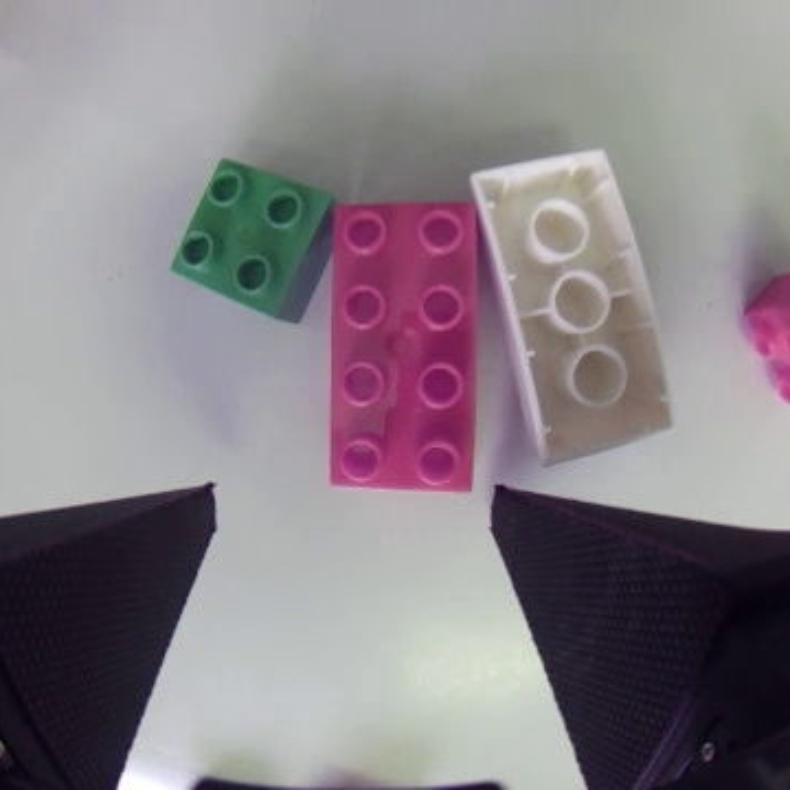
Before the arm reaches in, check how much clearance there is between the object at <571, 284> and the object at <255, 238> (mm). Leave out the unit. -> 32
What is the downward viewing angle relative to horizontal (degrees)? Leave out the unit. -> 83
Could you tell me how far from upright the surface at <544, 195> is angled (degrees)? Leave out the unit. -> 81
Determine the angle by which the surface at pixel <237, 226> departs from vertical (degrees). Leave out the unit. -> 88
